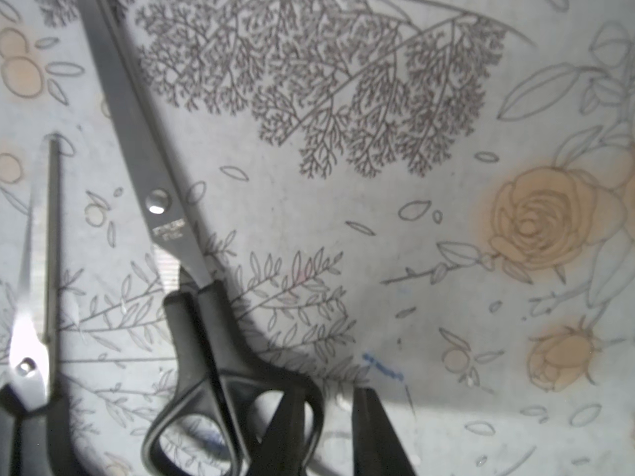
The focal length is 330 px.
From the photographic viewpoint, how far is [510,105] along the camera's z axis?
80mm

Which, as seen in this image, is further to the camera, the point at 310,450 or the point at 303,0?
the point at 310,450

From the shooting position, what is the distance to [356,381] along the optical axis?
0.338 feet

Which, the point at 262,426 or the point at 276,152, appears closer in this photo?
the point at 276,152

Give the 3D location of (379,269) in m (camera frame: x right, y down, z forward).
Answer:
(0.017, 0.008, 0.093)

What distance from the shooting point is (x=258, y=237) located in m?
0.094

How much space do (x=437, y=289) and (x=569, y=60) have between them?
0.062 m

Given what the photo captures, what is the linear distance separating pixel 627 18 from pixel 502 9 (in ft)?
0.095

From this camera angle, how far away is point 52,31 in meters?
0.084

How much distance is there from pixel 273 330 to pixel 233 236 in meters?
0.029

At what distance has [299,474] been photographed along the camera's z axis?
8.5cm

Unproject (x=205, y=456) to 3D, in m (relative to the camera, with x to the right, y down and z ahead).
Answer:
(-0.036, 0.065, 0.114)

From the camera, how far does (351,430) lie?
10.7 cm

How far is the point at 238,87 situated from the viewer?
8.4 centimetres

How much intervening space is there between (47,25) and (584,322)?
0.527 feet

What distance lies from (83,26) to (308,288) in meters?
0.086

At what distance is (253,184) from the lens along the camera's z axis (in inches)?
3.55

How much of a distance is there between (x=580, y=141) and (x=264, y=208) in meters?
0.083

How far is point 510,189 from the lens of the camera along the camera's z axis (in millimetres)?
85

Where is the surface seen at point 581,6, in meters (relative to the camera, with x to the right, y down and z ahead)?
(0.062, -0.051, 0.073)

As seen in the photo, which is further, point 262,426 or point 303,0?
point 262,426
